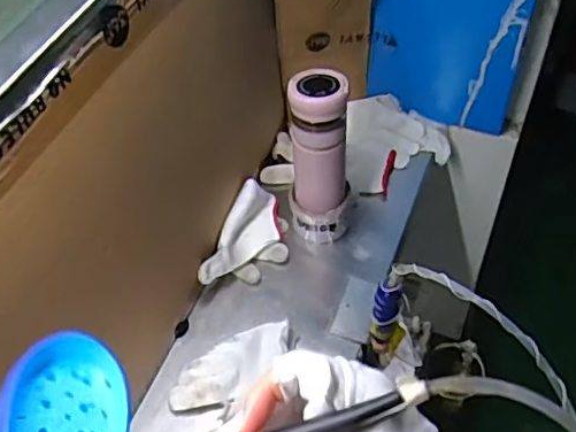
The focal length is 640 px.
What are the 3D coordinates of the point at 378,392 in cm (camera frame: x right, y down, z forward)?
(4.4, 8.6, 31.0)

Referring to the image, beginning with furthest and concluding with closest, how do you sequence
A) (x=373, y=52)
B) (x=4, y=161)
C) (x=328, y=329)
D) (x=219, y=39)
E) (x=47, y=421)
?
(x=373, y=52)
(x=328, y=329)
(x=219, y=39)
(x=4, y=161)
(x=47, y=421)

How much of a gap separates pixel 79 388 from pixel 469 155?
2.496 ft

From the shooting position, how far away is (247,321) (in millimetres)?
808

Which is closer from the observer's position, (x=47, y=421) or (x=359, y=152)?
(x=47, y=421)

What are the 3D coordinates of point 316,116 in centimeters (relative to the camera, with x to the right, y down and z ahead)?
(3.3, -11.5, 74.0)

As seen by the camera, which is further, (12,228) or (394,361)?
(394,361)

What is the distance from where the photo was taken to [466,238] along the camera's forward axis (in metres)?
1.18

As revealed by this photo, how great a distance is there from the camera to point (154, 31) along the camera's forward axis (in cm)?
58.1

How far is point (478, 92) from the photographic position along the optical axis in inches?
36.33

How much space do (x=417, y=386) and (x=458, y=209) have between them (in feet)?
2.88

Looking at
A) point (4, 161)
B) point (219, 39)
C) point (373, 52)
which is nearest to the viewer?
point (4, 161)

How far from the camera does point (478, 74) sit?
0.90 m

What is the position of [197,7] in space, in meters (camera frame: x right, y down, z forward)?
(-0.090, -0.208, 0.637)

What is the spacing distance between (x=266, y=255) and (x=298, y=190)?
0.337 ft

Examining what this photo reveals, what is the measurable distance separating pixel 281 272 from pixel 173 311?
160 mm

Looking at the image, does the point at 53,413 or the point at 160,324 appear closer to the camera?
the point at 53,413

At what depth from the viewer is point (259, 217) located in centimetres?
87.7

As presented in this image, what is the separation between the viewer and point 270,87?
35.24 inches

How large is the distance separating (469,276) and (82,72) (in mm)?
925

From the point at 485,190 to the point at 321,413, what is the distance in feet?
2.69

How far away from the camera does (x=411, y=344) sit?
2.651 ft

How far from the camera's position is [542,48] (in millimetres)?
872
